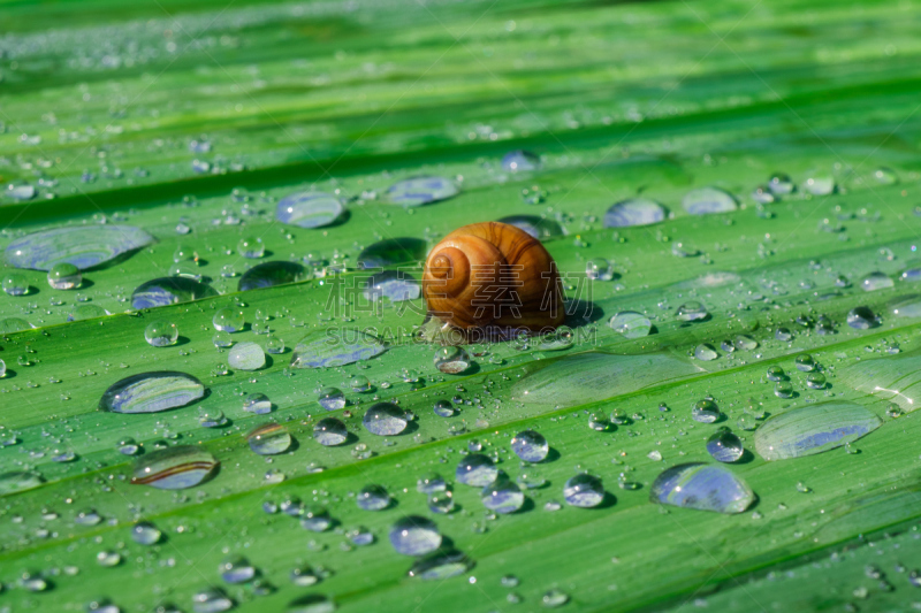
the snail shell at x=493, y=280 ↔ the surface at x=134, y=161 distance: 0.06 m
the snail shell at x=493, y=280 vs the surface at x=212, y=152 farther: The surface at x=212, y=152
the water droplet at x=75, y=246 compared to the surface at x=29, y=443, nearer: The surface at x=29, y=443
